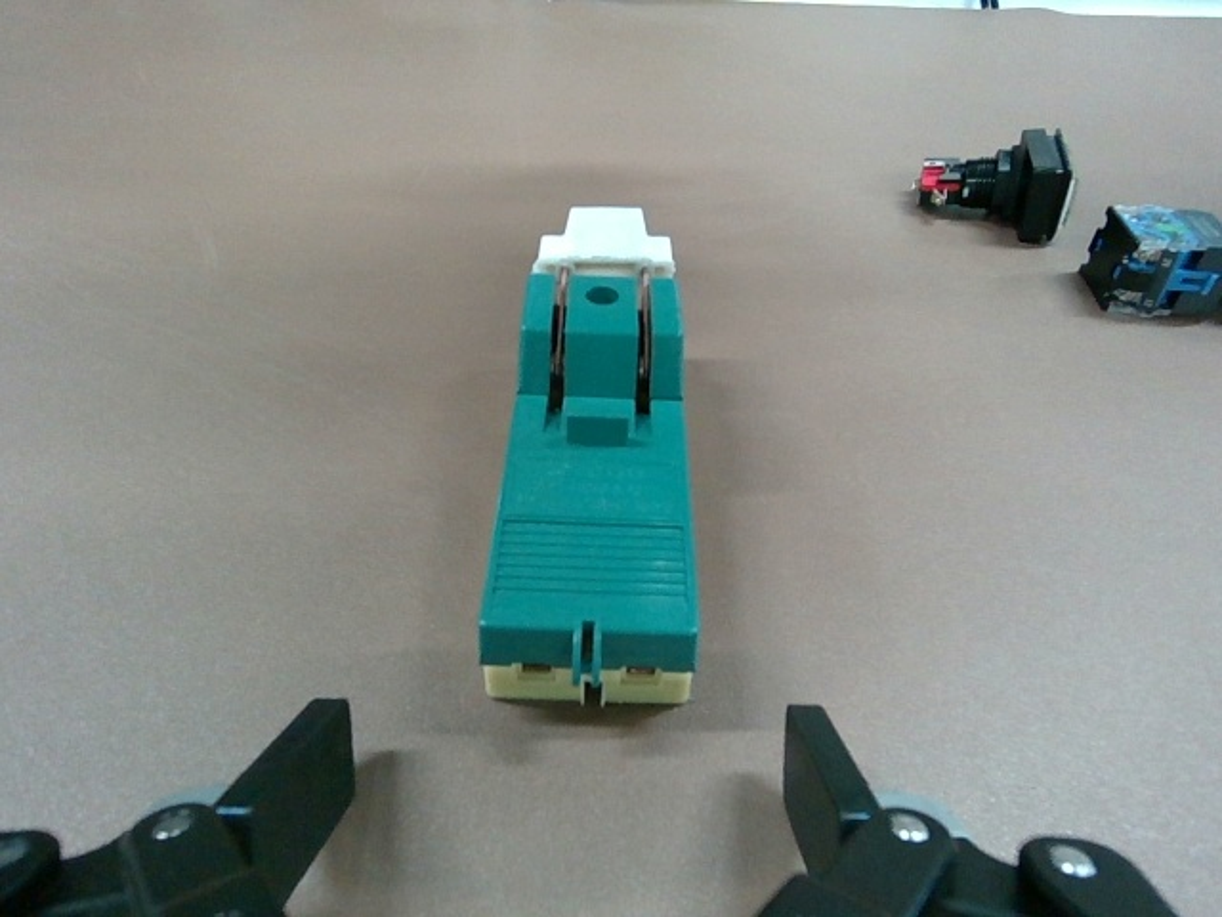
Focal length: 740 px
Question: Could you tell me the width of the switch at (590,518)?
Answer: 0.043 metres

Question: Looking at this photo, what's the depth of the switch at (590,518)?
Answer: 0.161 metres

